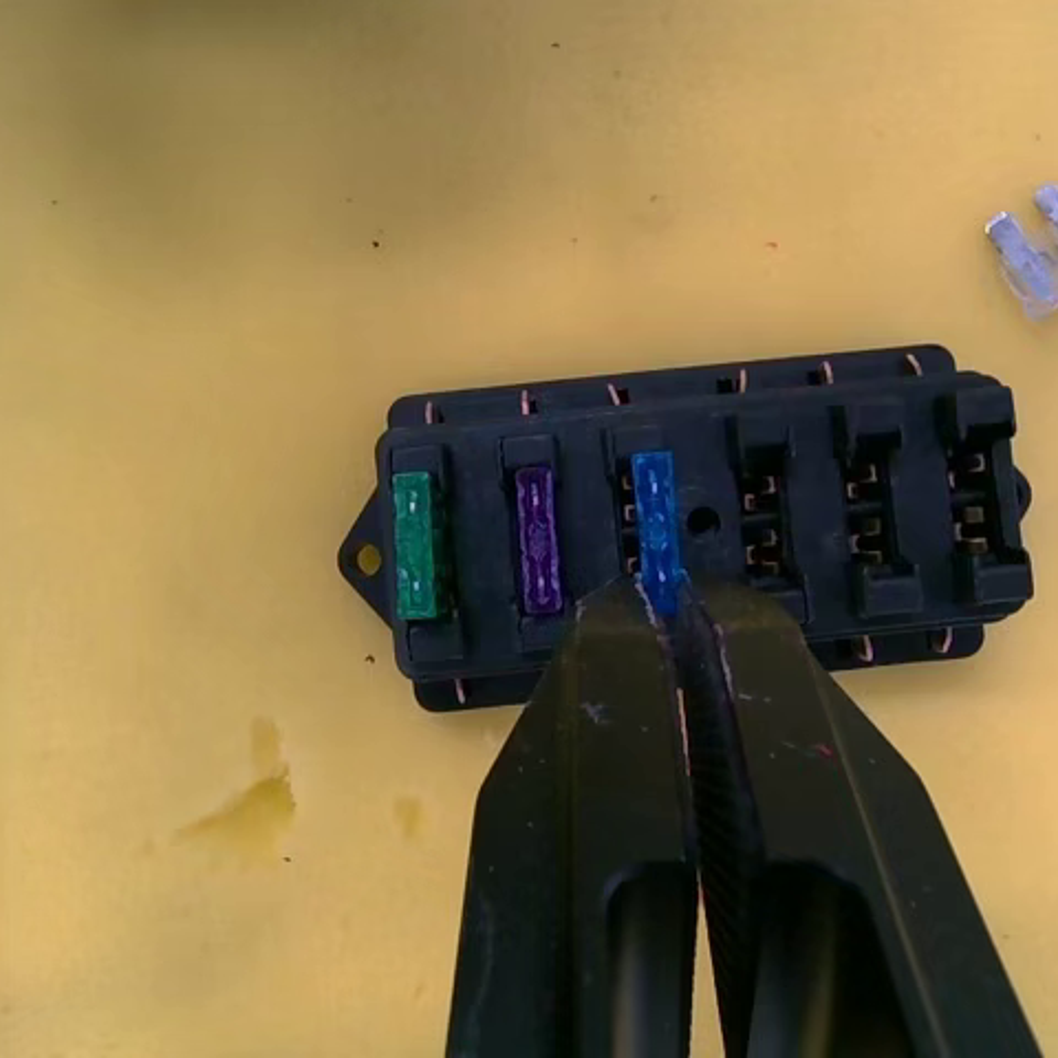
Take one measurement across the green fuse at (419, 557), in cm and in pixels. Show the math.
True span ≈ 2.2 cm
Opposite edges: (416, 472), (422, 617)
Apparent span = √((422 − 416)² + (617 − 472)²) = 145 px
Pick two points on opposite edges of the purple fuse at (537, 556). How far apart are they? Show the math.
True span ≈ 2.2 cm
Opposite edges: (530, 469), (543, 614)
Apparent span = √((543 − 530)² + (614 − 469)²) = 146 px
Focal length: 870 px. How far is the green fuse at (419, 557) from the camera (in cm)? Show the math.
Distance = focal length × true span ÷ apparent span = 870 × 2.2 ÷ 145 = 13.2 cm
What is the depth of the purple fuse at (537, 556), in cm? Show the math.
Distance = focal length × true span ÷ apparent span = 870 × 2.2 ÷ 146 = 13.1 cm
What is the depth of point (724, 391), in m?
0.149
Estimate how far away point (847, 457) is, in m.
0.137
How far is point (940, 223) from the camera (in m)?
0.158
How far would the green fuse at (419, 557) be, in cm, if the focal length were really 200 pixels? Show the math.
Distance = focal length × true span ÷ apparent span = 200 × 2.2 ÷ 145 = 3.0 cm
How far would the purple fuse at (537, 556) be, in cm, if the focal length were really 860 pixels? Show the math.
Distance = focal length × true span ÷ apparent span = 860 × 2.2 ÷ 146 = 13.0 cm
